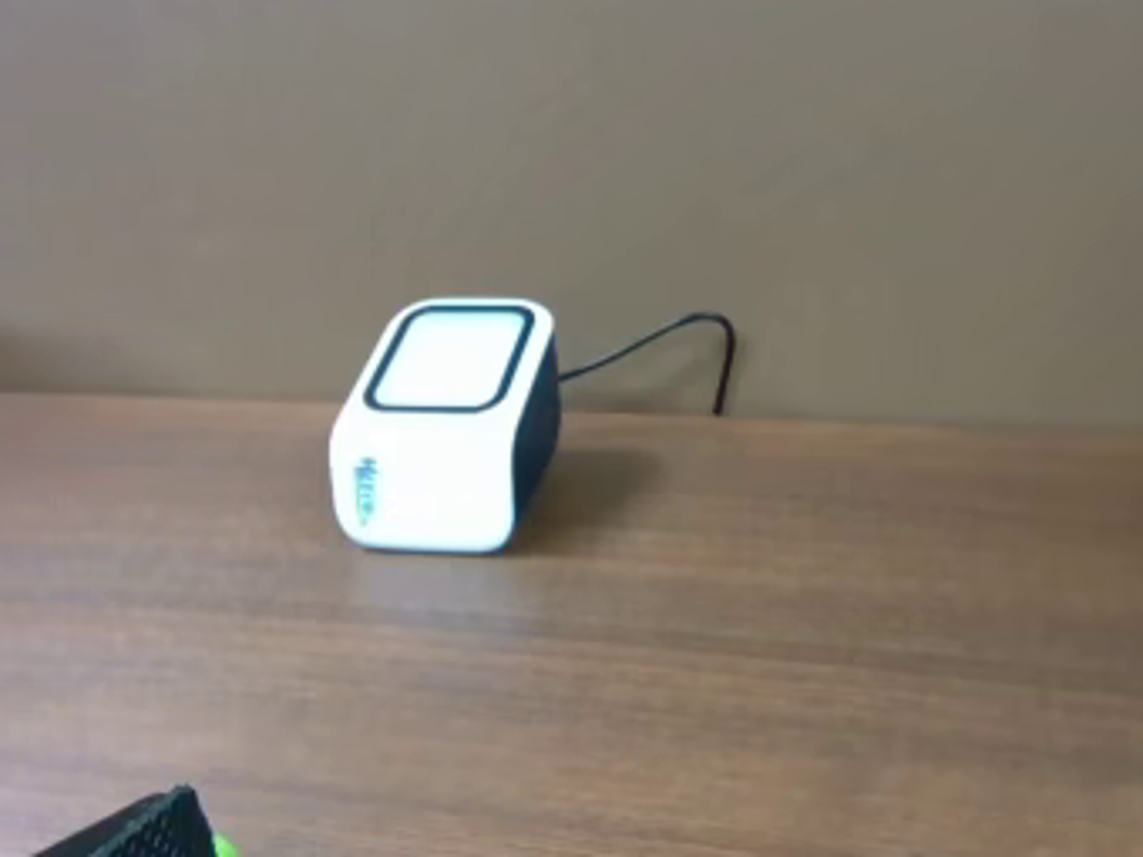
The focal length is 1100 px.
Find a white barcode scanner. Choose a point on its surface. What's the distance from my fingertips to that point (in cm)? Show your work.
Where the fingertips would meet: at (733, 850), depth: about 9.5 cm
White barcode scanner: at (445, 438), depth: about 49.2 cm
Ahead = object depth - fingertip depth = 49.2 - 9.5 = 39.7 cm
Right of the fingertips: about -13.1 cm
Down from the fingertips: about -4.0 cm
Straight-line distance = sqrt(ahead^2 + right^2 + down^2) = sqrt(39.7^2 + (-13.1)^2 + (-4.0)^2) = 42.0 cm
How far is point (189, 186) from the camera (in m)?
0.65
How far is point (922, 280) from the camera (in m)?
0.59
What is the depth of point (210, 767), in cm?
38.2
